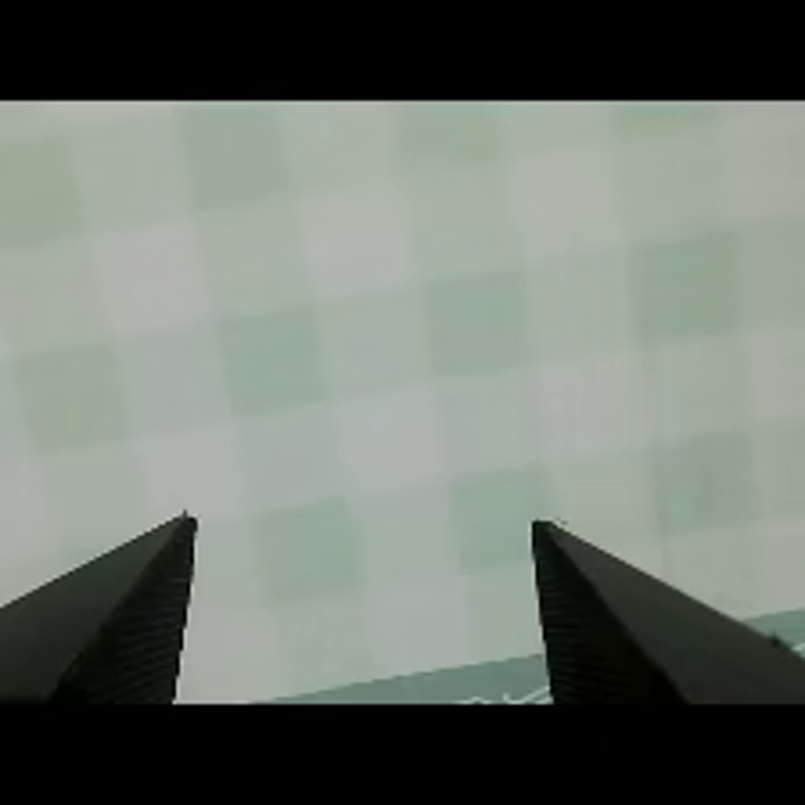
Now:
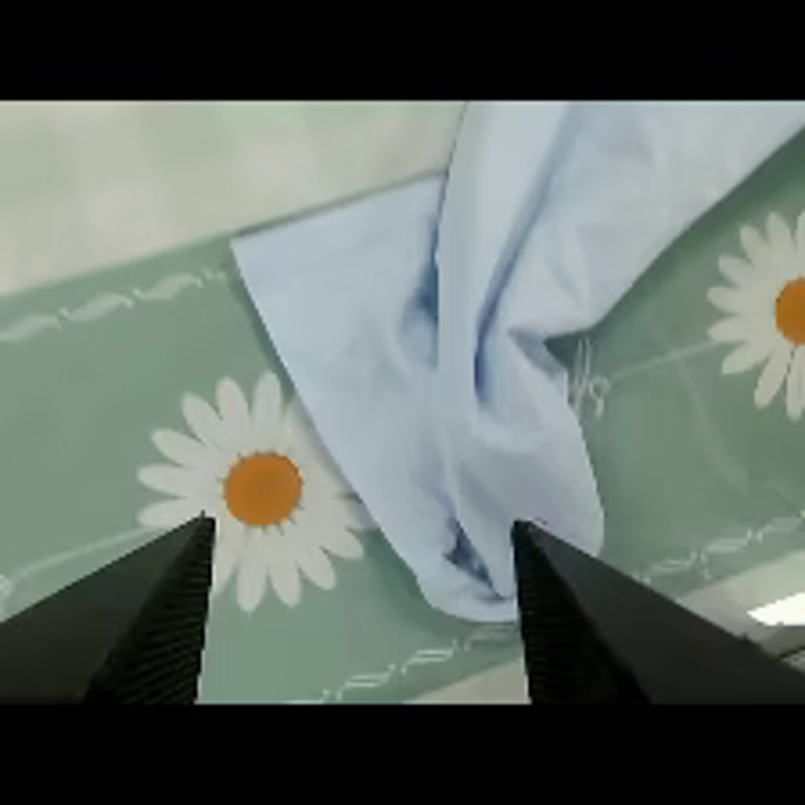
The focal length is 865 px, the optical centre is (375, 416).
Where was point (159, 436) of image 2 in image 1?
out of view
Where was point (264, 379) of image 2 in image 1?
out of view
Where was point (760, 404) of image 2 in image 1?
out of view
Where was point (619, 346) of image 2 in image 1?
out of view
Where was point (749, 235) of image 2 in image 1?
out of view
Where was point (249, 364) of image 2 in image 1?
out of view
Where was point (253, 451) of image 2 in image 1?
out of view
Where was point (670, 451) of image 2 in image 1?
out of view
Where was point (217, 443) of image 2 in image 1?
out of view
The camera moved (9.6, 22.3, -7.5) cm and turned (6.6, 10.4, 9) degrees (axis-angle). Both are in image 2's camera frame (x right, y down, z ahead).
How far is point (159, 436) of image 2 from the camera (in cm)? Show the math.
Match in image 1: out of view, so can't triangulate
Estimated depth: about 41.4 cm
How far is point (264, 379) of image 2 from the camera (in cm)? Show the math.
Match in image 1: out of view, so can't triangulate
Estimated depth: about 42.5 cm
